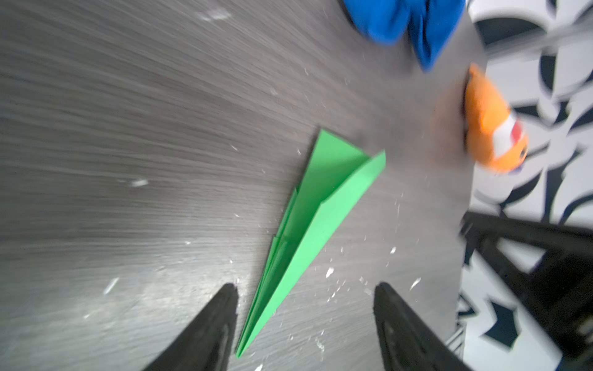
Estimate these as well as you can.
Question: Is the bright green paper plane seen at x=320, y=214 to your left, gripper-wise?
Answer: no

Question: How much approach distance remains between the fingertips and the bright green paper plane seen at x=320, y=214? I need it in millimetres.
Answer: 80

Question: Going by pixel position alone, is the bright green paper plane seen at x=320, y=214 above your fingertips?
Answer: yes

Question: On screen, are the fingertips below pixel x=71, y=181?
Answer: yes

